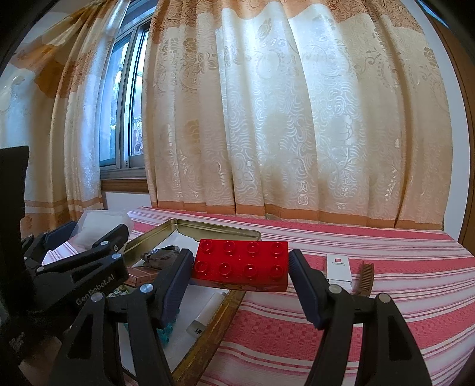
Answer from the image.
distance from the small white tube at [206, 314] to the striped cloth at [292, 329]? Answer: About 0.103 meters.
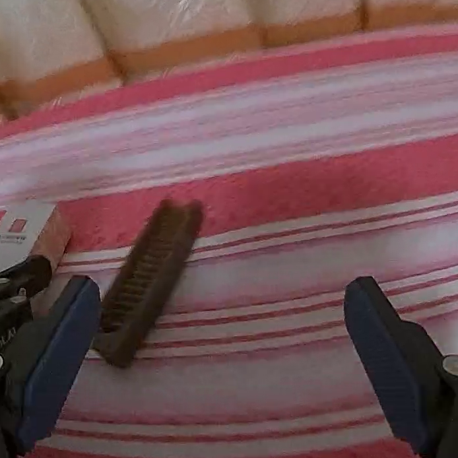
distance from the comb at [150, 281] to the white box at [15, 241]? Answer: About 0.089 meters.
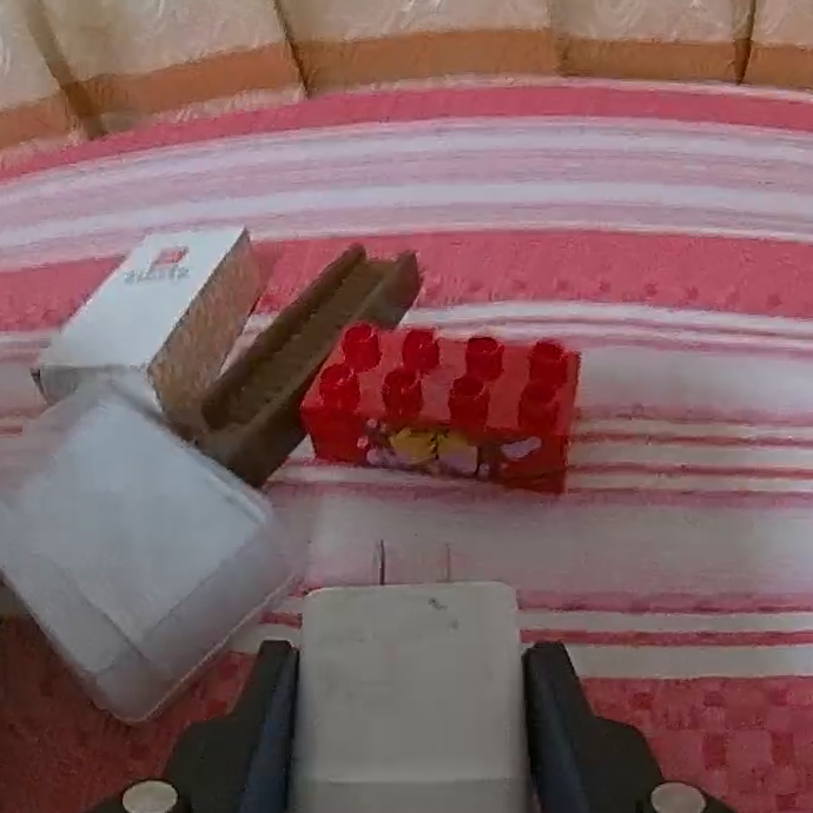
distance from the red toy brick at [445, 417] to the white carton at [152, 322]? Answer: About 0.091 meters.
